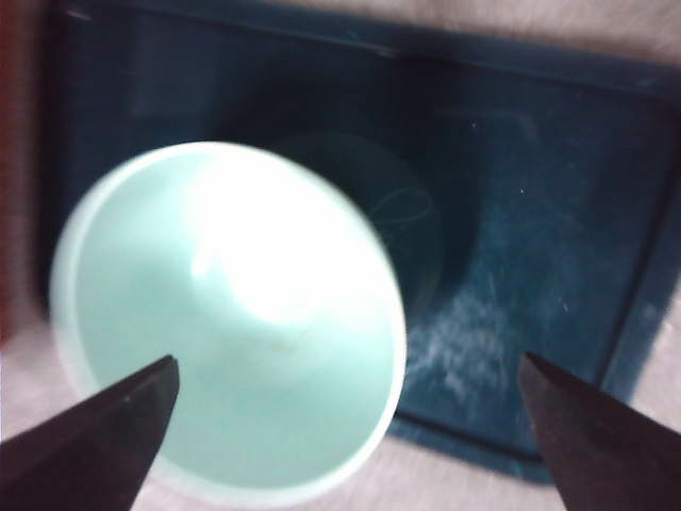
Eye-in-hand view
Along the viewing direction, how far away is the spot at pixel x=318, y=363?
20.0cm
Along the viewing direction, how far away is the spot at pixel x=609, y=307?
17.5cm
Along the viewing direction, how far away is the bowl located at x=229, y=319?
21.0cm
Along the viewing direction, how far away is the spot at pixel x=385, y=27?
17.3cm
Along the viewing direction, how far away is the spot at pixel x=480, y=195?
17.9cm
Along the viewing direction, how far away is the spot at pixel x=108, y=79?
20.6cm
